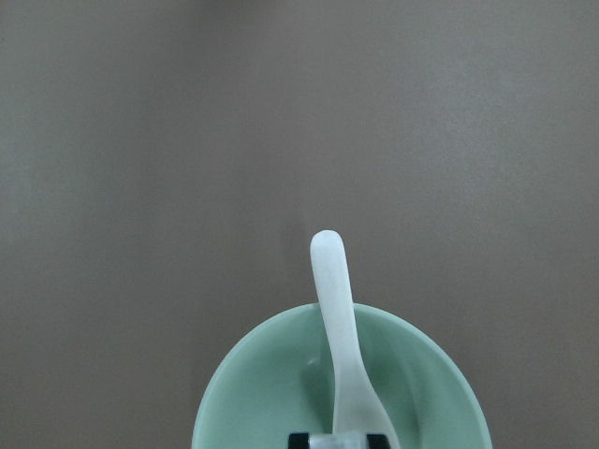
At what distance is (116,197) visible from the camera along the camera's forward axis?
0.325 m

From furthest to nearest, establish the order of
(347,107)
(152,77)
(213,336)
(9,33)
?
(9,33)
(152,77)
(347,107)
(213,336)

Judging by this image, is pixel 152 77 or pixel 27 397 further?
pixel 152 77

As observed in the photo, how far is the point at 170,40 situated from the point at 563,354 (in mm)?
370

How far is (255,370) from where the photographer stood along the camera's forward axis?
0.228 metres

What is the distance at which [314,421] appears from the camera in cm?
24.1

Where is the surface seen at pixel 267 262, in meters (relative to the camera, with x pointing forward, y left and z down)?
(0.289, 0.022, 0.026)

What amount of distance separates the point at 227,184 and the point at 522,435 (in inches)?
9.35

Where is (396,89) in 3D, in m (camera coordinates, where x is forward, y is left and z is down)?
(0.319, -0.071, -0.099)

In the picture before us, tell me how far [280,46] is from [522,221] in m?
0.225

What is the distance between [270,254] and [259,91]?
0.439 ft

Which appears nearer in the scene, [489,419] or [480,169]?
[489,419]

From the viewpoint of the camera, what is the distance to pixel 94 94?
1.197 ft

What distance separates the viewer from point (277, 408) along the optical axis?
0.240 m

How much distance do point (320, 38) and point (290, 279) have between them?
197mm

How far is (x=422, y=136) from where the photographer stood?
0.302m

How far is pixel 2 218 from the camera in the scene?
335 millimetres

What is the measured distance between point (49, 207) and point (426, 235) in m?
0.280

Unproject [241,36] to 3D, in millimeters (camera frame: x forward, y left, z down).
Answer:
(361, 50, -155)

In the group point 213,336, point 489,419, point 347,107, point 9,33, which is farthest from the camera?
point 9,33

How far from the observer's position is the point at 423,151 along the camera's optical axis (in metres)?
0.298

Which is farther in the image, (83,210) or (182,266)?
(83,210)

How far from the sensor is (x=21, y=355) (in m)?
0.293
